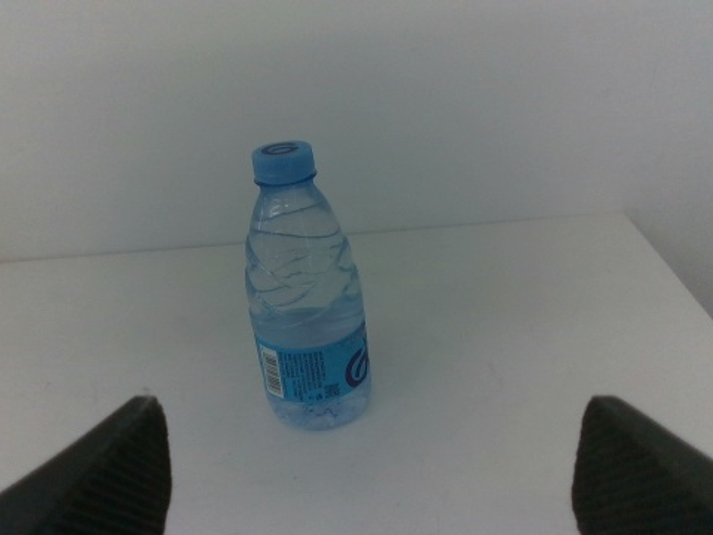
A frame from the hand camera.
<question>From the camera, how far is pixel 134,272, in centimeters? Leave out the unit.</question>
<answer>61.8</answer>
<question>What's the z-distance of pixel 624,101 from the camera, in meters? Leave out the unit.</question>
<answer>0.593</answer>
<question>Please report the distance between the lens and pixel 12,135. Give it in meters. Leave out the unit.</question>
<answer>0.611</answer>
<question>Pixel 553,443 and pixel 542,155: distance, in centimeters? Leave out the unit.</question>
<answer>32.5</answer>
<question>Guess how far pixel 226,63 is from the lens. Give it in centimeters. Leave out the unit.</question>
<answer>58.0</answer>
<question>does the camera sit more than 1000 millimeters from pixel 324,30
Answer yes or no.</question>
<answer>No.</answer>
